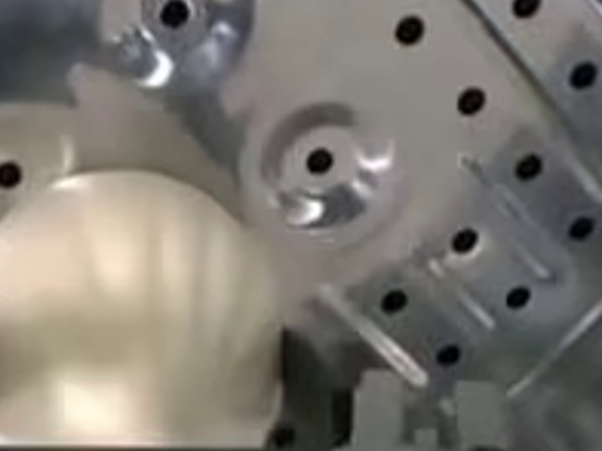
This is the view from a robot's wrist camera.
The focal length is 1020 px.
**i need the depth for the point at <376, 185>
(in centimetres) Reply in plain English.**
The distance from the camera to the point at <376, 185> is 24.6 cm.

**i need the depth for the point at <591, 81>
(in centimetres) Reply in plain English.**
The distance from the camera to the point at <591, 81> is 25.1 cm.

**i need the depth for the point at <367, 145>
(in centimetres) Reply in plain English.**
The distance from the camera to the point at <367, 145> is 24.1 cm.

**i need the depth for the point at <517, 148>
(in centimetres) Reply in plain English.**
The distance from the camera to the point at <517, 148> is 25.3 cm.

**i need the depth for the point at <23, 262>
(in centimetres) Reply in plain English.**
The distance from the camera to the point at <23, 262> is 23.0 cm.

**i need the depth for the point at <400, 335>
(in centimetres) Reply in plain English.**
The distance from the camera to the point at <400, 335> is 26.8 cm.

